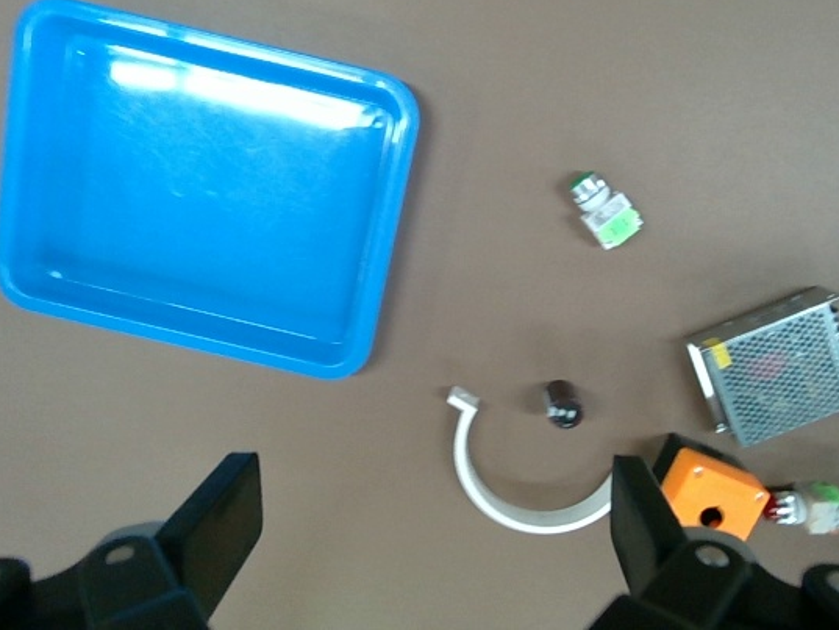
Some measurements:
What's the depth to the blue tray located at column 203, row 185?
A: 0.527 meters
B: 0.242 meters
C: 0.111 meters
A

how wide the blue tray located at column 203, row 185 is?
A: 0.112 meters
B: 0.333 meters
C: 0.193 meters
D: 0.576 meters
B

